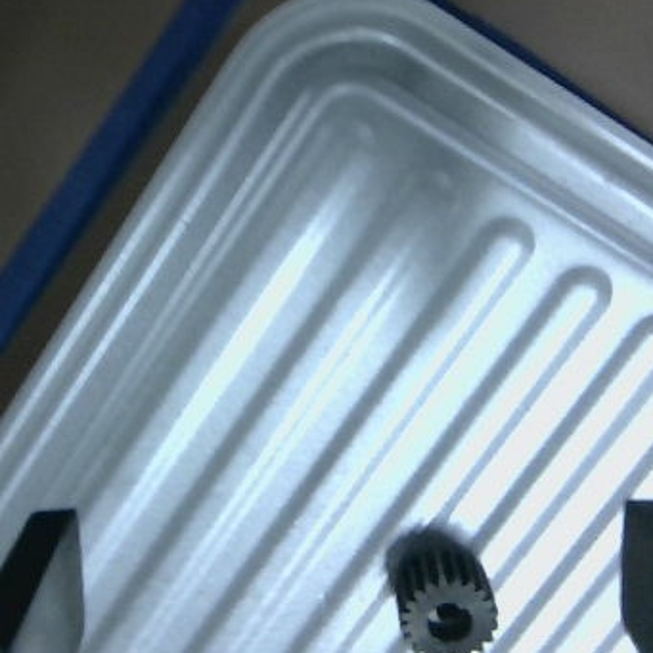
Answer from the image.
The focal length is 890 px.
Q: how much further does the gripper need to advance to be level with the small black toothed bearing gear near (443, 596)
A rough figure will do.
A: The small black toothed bearing gear near (443, 596) is 3cm ahead.
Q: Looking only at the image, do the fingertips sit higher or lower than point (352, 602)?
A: In the image, the fingertips appear higher than point (352, 602).
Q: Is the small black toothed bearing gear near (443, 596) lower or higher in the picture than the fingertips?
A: The small black toothed bearing gear near (443, 596) is lower in the picture.
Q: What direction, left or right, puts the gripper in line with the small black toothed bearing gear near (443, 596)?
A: Pretty sure it's right.
